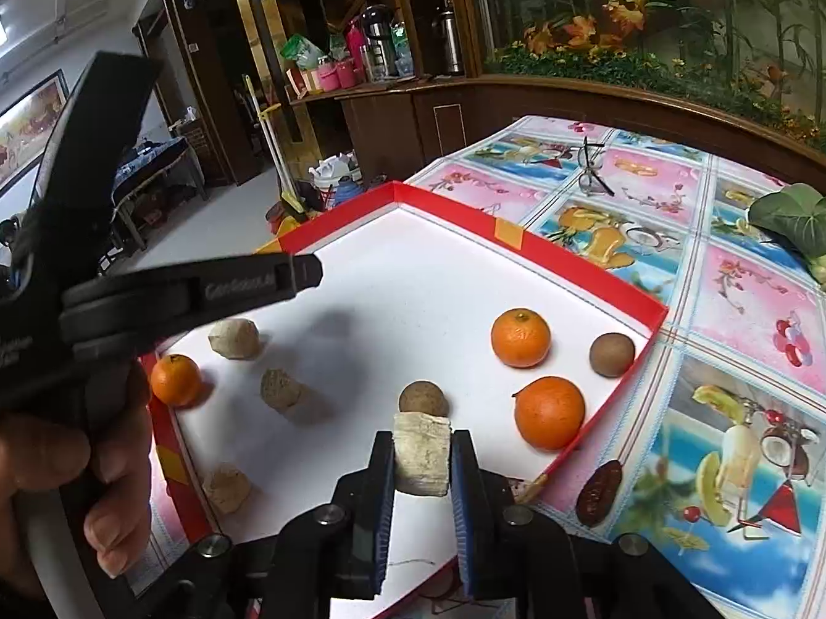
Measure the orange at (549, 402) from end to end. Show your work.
True size ≈ 3.1 cm
Edge pixels: (549, 376), (551, 450)
Apparent size = √((551 − 549)² + (450 − 376)²) = 74 px
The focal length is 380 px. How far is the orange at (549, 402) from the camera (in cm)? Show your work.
Distance = focal length × true size ÷ apparent size = 380 × 3.1 ÷ 74 = 15.9 cm
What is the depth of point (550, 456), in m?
0.157
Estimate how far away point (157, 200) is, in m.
2.927
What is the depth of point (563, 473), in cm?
15.7
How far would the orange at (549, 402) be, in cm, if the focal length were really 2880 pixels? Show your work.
Distance = focal length × true size ÷ apparent size = 2880 × 3.1 ÷ 74 = 120.6 cm
